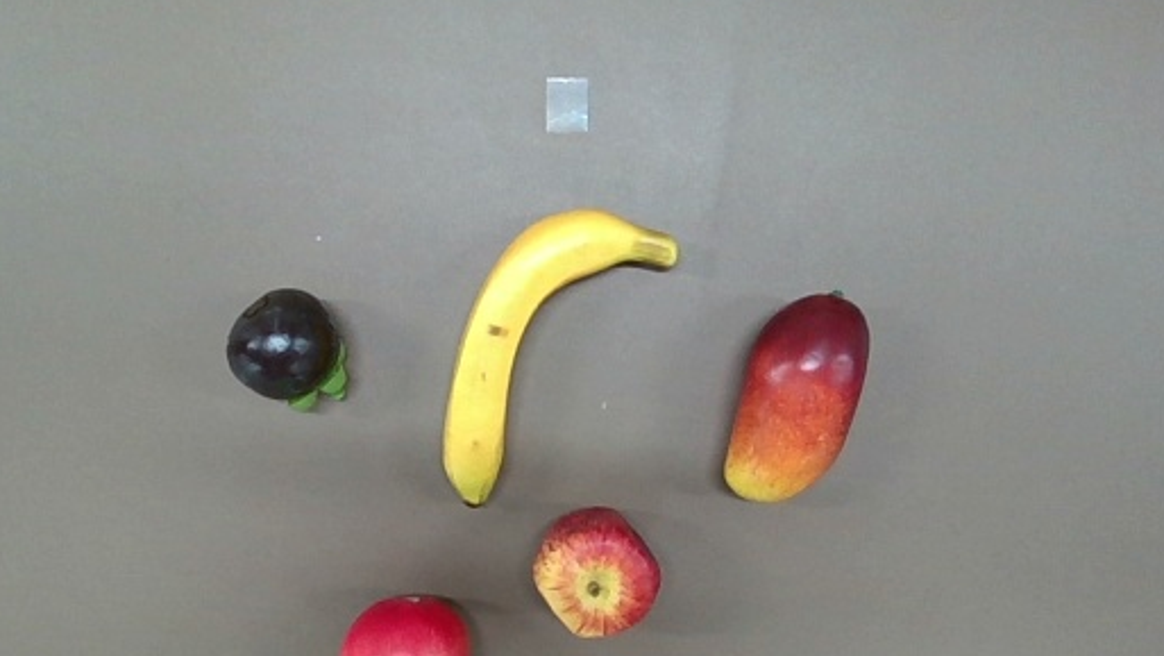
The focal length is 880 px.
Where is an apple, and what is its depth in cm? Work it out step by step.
Location: (597, 575)
Edges: (559, 517), (631, 625)
Span in the image = √((631 − 559)² + (625 − 517)²) = 130 px
Actual span ≈ 7.2 cm
Depth = focal length × actual span ÷ span in the image = 880 × 7.2 ÷ 130 = 48.7 cm
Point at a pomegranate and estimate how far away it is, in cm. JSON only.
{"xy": [405, 650], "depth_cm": 48.7}
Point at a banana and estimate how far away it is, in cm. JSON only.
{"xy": [561, 248], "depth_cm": 47.4}
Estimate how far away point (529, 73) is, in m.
0.495
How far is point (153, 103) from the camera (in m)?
0.506
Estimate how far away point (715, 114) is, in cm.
49.4
